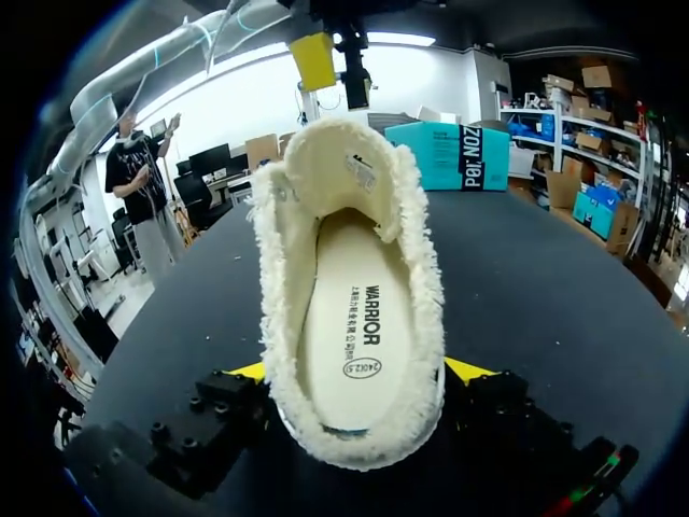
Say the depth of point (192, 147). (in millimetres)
about 2203 mm
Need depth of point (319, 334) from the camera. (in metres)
about 0.107 m
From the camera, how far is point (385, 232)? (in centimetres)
about 14.6 cm
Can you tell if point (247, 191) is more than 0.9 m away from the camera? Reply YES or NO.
YES
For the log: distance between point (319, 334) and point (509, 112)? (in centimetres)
about 402.3 cm
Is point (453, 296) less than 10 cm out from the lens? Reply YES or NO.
NO
